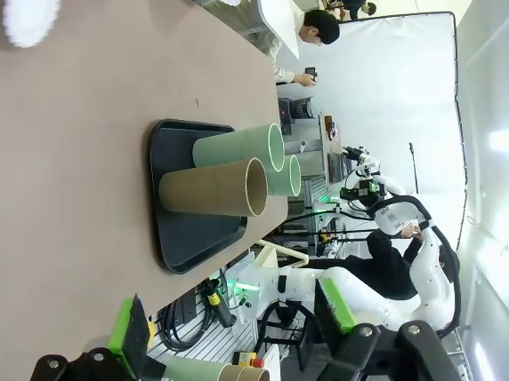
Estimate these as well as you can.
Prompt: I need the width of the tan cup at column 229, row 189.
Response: Approximately 69 millimetres.

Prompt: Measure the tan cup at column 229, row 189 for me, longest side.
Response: Approximately 167 millimetres.

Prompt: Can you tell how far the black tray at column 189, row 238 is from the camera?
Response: Approximately 570 millimetres.

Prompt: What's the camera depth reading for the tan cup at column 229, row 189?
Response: Approximately 439 millimetres.

